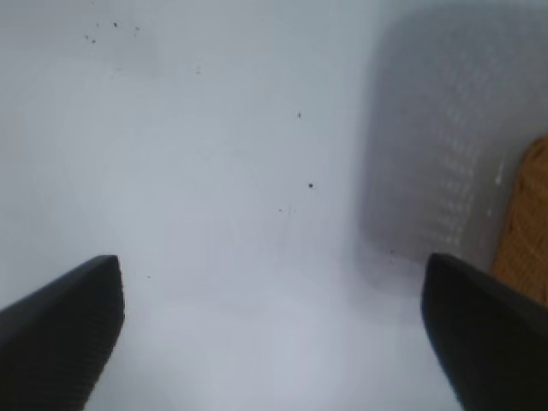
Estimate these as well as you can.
How far is point 80,236 from me, looking through this camera? 0.257 metres.
Estimate the true distance between point 44,179 and point 168,173. 0.066 metres.
Find the distance between point 523,390 and the camera. 0.080 metres.
